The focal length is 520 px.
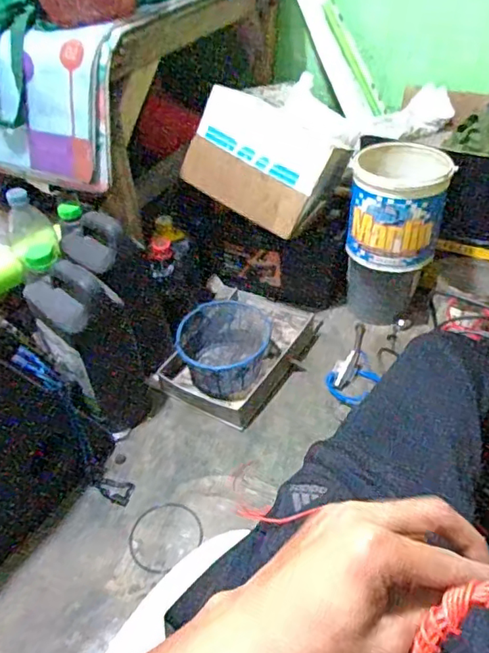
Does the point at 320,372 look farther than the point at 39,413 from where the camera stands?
Yes

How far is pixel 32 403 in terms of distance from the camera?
81.5cm

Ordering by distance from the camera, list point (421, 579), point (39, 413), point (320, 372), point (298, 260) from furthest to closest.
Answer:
point (298, 260) → point (320, 372) → point (39, 413) → point (421, 579)

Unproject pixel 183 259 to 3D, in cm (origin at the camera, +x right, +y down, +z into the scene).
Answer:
(-12.5, -13.9, 107.4)

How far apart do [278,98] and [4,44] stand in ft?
2.236

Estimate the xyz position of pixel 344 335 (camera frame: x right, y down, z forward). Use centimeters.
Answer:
(21.8, 1.9, 113.7)

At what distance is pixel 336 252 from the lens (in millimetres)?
1182

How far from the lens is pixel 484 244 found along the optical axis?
109.2 cm

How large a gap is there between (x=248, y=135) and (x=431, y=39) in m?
0.640

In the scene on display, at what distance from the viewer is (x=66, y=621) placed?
0.736 m

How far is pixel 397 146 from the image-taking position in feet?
3.334

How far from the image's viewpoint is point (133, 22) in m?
0.854

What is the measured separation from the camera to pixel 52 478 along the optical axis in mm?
865

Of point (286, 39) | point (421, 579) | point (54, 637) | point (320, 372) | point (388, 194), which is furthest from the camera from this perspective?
point (286, 39)

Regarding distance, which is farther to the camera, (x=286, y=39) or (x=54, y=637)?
(x=286, y=39)

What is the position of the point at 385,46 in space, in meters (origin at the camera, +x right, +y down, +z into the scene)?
(0.375, -0.743, 1.387)

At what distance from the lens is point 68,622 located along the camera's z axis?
2.412 ft

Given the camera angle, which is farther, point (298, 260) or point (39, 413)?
point (298, 260)

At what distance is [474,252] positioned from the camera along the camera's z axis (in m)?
1.095

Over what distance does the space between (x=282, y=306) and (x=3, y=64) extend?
0.708 m

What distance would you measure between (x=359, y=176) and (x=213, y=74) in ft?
1.347

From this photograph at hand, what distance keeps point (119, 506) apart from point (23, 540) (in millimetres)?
157

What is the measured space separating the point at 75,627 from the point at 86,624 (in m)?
0.014
